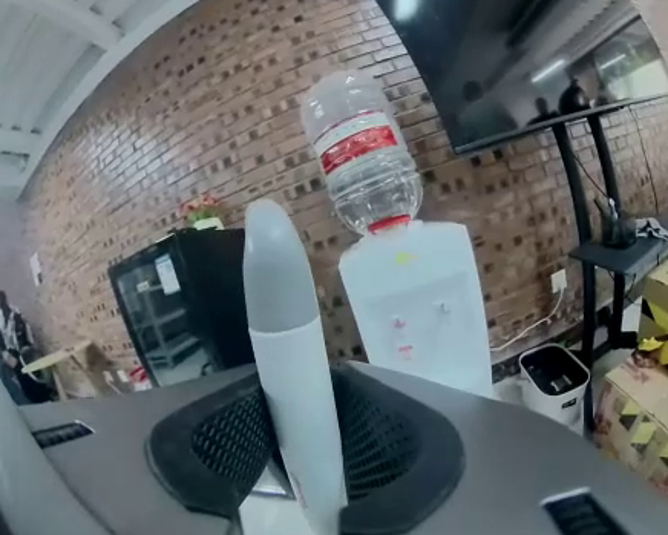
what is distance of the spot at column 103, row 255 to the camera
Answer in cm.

109.5 centimeters

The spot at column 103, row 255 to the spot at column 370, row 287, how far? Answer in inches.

66.0 inches

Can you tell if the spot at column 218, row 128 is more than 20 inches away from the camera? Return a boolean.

True

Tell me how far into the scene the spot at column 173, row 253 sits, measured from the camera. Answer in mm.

558 millimeters

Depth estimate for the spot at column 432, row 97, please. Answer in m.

0.452 meters

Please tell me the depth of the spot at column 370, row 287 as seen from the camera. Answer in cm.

53.3 centimeters

